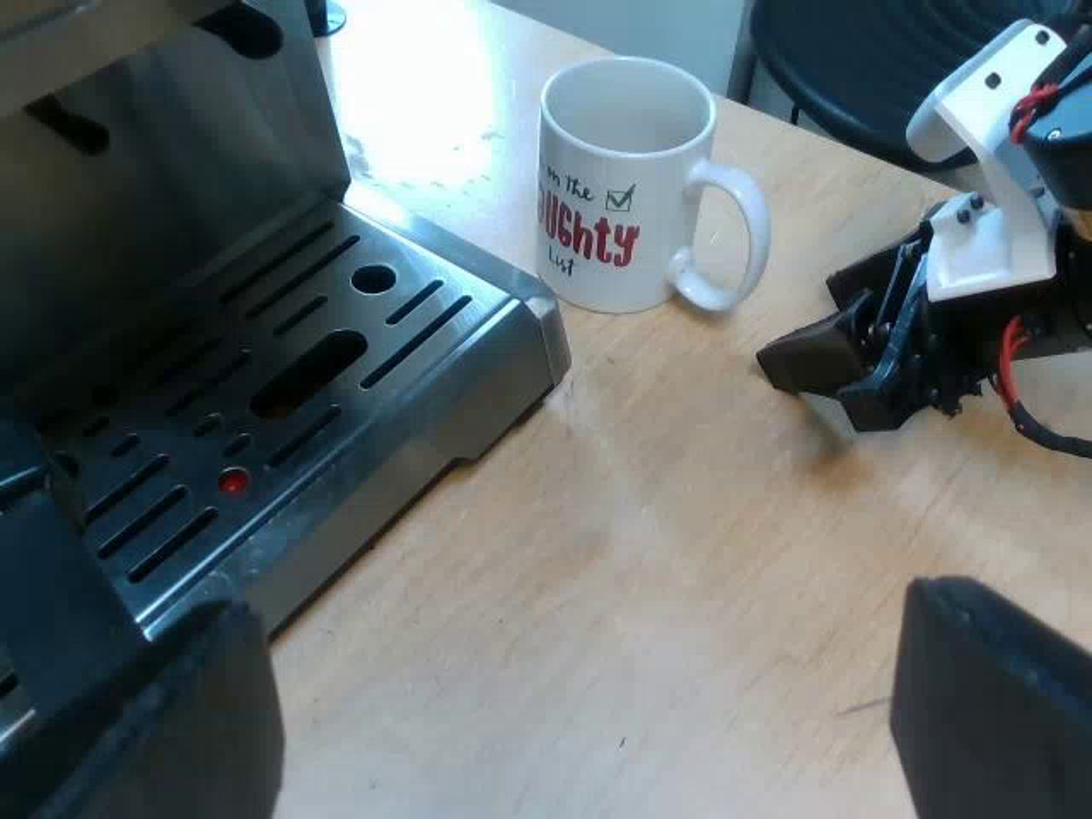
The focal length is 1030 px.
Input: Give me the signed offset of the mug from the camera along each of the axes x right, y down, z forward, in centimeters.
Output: (2.8, -11.0, 44.7)
